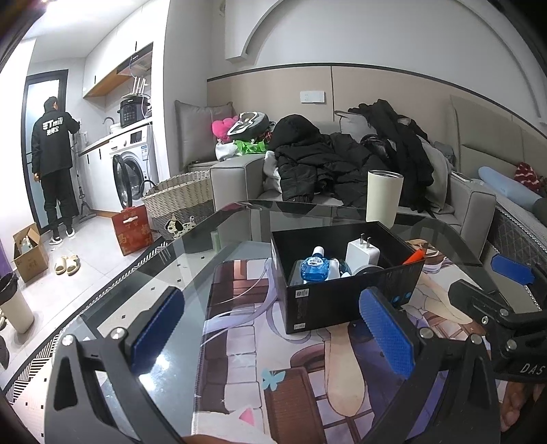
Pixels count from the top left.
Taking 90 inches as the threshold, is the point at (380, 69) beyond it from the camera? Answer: no
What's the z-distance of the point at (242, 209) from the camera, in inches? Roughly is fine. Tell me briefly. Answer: The camera is 26 inches from the point at (242, 209).
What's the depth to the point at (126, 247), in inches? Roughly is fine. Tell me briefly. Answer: Estimated at 47 inches.
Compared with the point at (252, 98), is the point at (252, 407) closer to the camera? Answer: yes
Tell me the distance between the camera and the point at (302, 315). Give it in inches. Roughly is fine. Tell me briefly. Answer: Maybe 8 inches.
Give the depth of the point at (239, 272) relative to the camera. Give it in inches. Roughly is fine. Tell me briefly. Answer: Depth: 13 inches.
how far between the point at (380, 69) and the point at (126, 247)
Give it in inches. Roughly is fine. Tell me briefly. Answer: Around 86 inches.
